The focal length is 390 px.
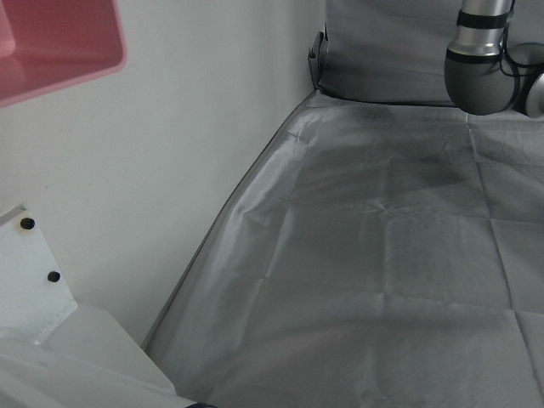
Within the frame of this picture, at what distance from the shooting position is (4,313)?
337mm

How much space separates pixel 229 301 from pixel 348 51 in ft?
3.008

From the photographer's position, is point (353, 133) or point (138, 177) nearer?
point (138, 177)

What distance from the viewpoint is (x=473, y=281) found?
0.617 m

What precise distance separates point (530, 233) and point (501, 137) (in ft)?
1.228

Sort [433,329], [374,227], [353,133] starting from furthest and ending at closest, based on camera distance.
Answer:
[353,133], [374,227], [433,329]

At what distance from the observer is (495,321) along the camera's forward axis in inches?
21.91

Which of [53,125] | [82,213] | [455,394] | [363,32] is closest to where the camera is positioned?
[53,125]

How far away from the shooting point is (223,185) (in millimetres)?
710

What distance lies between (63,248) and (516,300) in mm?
614

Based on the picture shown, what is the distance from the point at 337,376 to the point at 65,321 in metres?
0.329

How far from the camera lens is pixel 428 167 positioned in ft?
2.929

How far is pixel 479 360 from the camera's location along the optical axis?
0.510 m

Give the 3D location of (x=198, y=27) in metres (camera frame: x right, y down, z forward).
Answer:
(-0.108, -0.254, 0.563)

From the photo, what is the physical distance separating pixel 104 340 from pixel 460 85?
697 millimetres

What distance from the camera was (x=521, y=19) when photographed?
1.001 metres

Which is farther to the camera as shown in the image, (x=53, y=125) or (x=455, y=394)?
(x=455, y=394)

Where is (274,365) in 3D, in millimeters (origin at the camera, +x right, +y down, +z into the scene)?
(1, 215, 520)

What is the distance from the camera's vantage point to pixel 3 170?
12.65 inches

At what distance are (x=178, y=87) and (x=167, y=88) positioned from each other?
26mm

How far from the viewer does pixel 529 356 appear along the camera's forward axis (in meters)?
0.512

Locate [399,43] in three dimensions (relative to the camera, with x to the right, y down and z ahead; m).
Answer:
(0.369, -0.468, 1.143)
